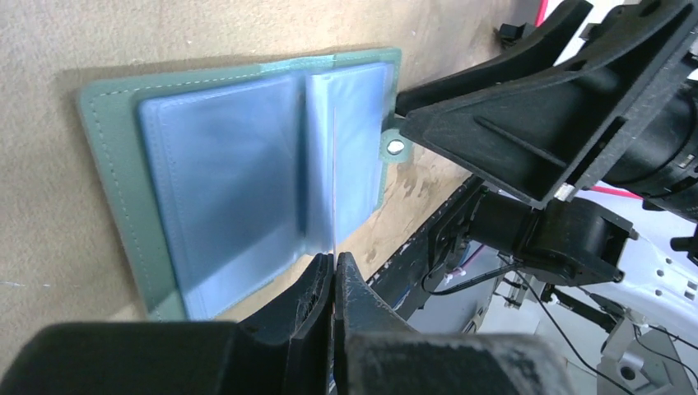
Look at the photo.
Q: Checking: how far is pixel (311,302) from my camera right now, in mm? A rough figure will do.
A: 90 millimetres
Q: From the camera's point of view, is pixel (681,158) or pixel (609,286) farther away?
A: Pixel (609,286)
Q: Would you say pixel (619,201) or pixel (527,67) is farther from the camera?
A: Pixel (619,201)
